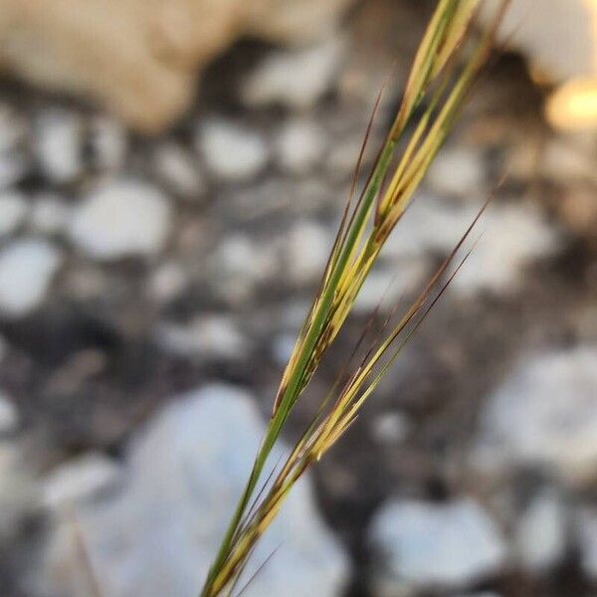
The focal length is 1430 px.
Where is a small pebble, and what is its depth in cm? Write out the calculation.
Location: (232, 150)
Edge pixels: (199, 130), (263, 168)
Span in pixels = sqrt((263 - 199)^2 + (168 - 130)^2) = 74 px
True span ≈ 2.6 cm
Distance = focal length * true span / span in pixels = 1430 * 2.6 / 74 = 50.2 cm
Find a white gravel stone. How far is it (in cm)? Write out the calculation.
Location: (433, 546)
Edge pixels: (373, 552), (501, 539)
Span in pixels = sqrt((501 - 373)^2 + (552 - 539)^2) = 129 px
True span ≈ 3.9 cm
Distance = focal length * true span / span in pixels = 1430 * 3.9 / 129 = 43.2 cm
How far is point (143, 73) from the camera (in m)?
0.501
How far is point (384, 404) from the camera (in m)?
0.461
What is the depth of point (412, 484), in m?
0.448
